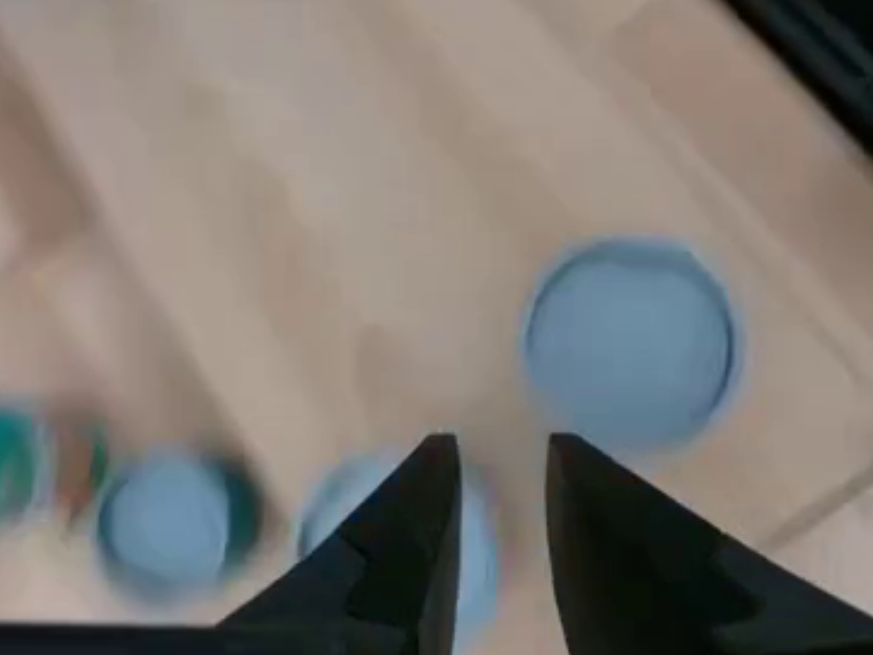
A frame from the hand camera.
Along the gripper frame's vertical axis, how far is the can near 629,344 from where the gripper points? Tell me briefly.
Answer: Move 1.2 in down.
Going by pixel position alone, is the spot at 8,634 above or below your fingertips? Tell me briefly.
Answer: The spot at 8,634 appears below the fingertips in the 2D image.
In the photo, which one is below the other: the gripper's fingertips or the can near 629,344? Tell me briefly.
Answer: The gripper's fingertips appear below the can near 629,344 in the photo.
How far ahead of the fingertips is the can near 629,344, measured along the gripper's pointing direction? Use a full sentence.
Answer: The approach-axis offset between the TCP and the can near 629,344 is 4.9 in.
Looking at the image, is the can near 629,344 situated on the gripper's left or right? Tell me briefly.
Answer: The can near 629,344 lies to the gripper's right.
